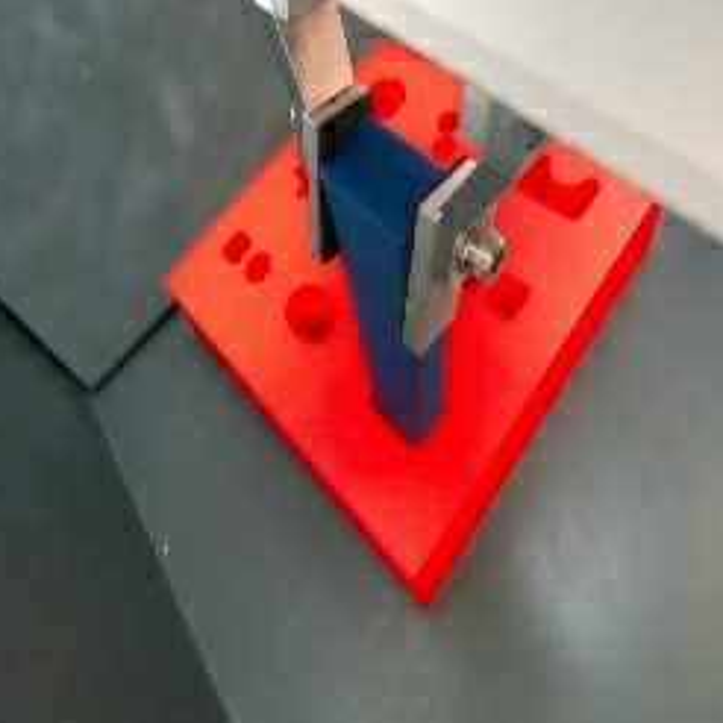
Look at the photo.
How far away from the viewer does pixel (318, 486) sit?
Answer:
It's 0.282 m away.
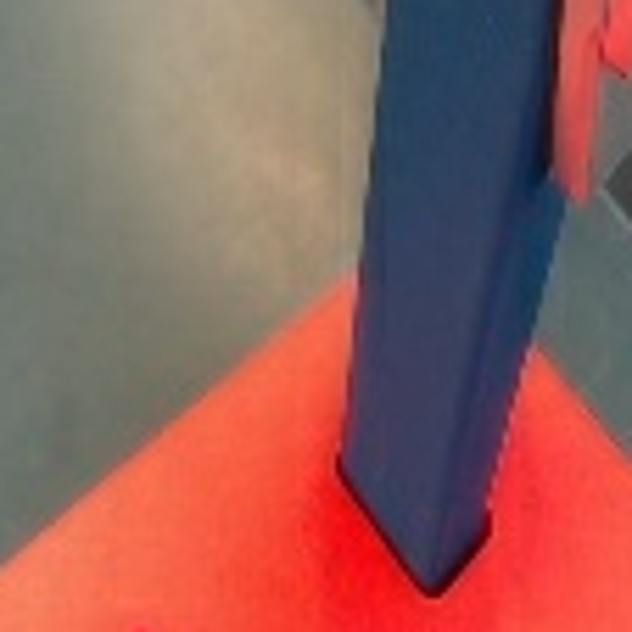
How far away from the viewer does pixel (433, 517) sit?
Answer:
It's 0.193 m away.
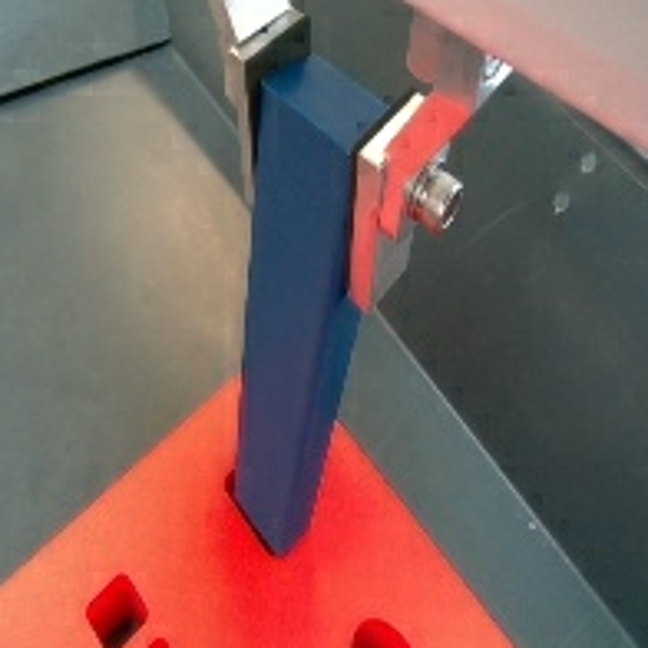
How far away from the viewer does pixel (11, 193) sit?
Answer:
It's 0.334 m away.
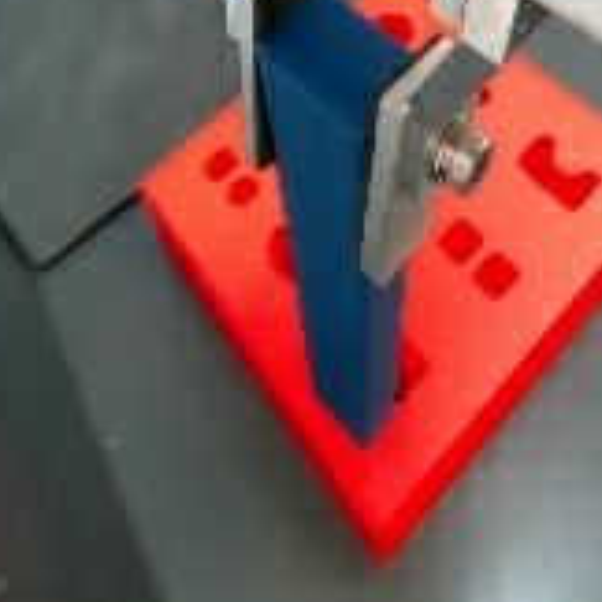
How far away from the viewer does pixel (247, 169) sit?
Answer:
It's 0.373 m away.
